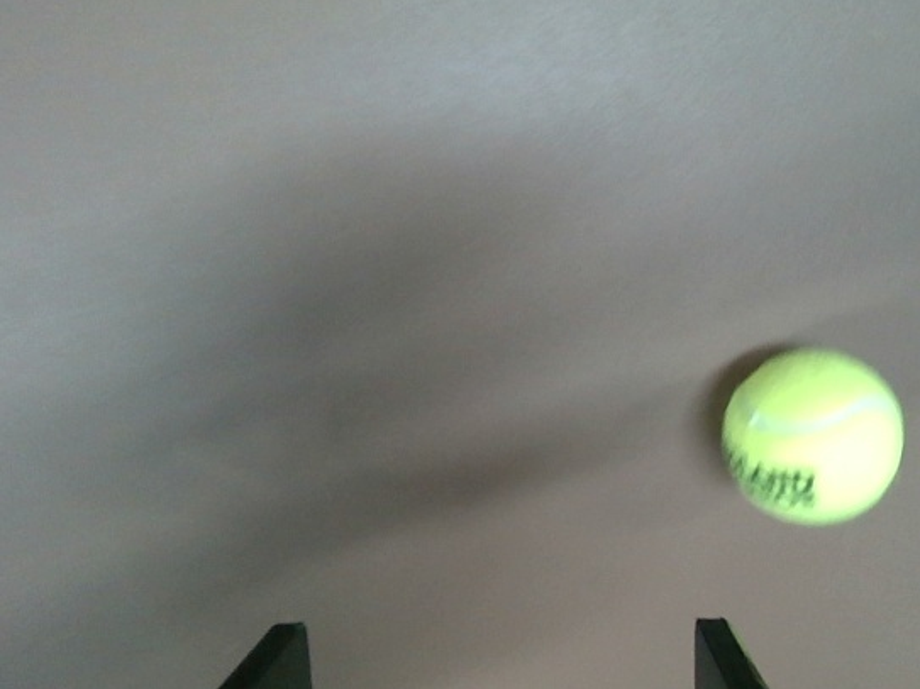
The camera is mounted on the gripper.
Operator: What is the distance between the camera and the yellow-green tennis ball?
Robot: Around 0.240 m.
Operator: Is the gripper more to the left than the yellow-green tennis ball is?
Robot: yep
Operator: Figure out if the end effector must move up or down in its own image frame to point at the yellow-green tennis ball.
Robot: Up in the wrist-cam view.
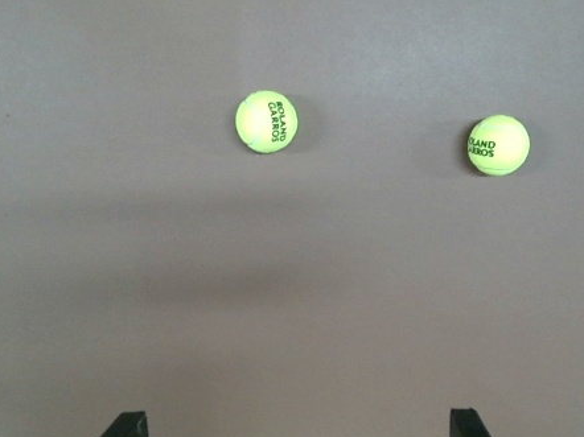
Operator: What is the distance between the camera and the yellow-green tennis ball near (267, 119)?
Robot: Around 0.558 m.
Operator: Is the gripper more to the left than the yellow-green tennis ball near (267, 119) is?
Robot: nope
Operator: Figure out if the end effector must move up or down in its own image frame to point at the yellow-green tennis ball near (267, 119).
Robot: Up in the wrist-cam view.
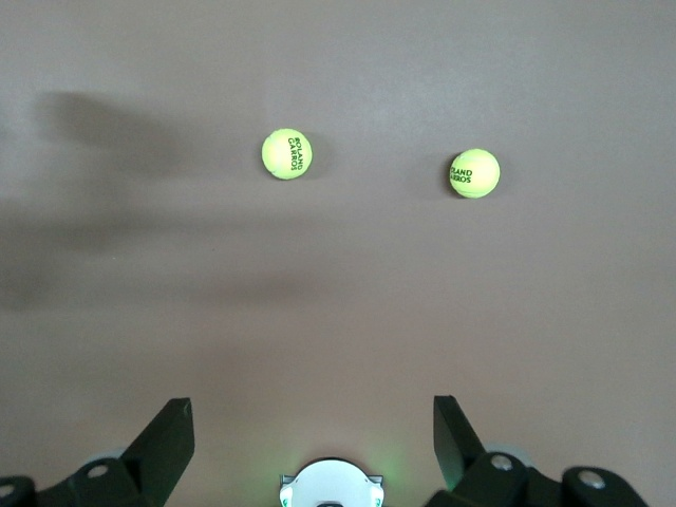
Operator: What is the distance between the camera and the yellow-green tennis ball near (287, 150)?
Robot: Around 0.549 m.
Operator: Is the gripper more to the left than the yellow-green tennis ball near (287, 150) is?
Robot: nope
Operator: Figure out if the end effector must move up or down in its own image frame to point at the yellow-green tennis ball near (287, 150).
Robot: Up in the wrist-cam view.
